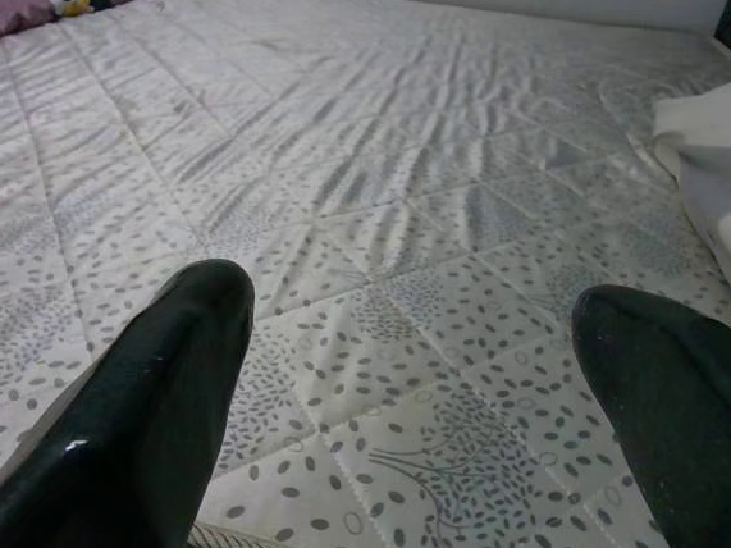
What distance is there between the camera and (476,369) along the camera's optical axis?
0.346m

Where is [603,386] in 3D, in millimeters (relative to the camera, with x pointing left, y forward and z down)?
(-42, 90, 20)

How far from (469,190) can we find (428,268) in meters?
0.149

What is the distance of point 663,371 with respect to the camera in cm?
7.3

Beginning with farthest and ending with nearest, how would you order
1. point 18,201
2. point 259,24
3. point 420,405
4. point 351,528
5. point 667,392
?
point 259,24, point 18,201, point 420,405, point 351,528, point 667,392

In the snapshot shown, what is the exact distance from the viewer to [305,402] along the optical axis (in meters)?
0.317

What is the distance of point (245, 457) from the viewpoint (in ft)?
0.942

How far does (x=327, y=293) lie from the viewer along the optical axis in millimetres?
396

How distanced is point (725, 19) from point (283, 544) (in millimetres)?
1402

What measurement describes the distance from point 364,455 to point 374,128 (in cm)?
45.5

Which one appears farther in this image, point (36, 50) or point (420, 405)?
point (36, 50)

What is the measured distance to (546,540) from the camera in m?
0.259

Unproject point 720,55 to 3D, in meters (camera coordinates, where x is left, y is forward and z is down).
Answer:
(-0.745, 1.049, -0.459)

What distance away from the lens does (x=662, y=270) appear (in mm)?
453

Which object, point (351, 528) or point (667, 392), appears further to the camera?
point (351, 528)

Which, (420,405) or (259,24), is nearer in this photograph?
(420,405)

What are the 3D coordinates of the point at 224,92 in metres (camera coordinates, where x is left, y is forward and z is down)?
(0.193, 0.714, -0.249)

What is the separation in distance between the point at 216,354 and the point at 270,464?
222 mm

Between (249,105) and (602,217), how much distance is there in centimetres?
45.7

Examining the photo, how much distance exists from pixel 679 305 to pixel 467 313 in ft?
1.011

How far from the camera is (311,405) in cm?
31.5

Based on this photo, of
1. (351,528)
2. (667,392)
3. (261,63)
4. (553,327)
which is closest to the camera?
(667,392)

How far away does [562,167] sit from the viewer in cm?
60.1
